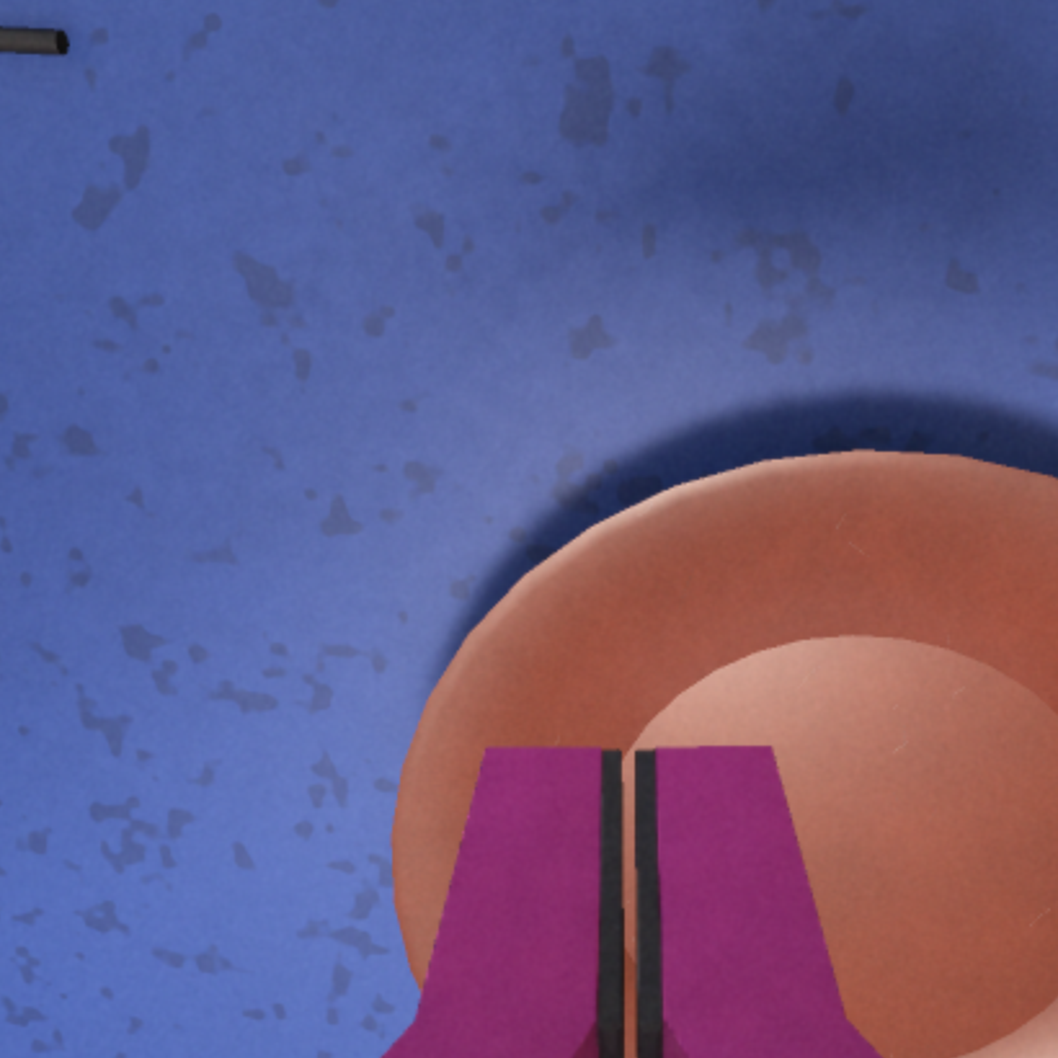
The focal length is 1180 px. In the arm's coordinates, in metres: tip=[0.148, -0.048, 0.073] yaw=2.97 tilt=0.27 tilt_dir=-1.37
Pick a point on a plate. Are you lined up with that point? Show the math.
Plate: pixel (958, 770)
Going straight down, the gripper lands at: (694, 448)
Error right in the image ≈ 0.049 m
Error up in the image ≈ -0.058 m
Image right, in the arm's axes = (cos(yaw), sin(yaw)) = (cos(2.97), sin(2.97)) = (-0.985, 0.171)
Image up, in the arm's axes = (-sin(yaw), cos(yaw)) = (-0.171, -0.985)
Move = error right × image right + error up × image up = 0.049 × (-0.985, 0.171) + (-0.058) × (-0.171, -0.985) = (-0.038, 0.066) m
Target = tip + move = (0.148, -0.048) + (-0.038, 0.066) = (0.110, 0.018) m
Distance to move = √((-0.038)² + 0.066²) = 0.076 m
Lined up (within 0.02 m)? 0.076 ≥ 0.02, so no
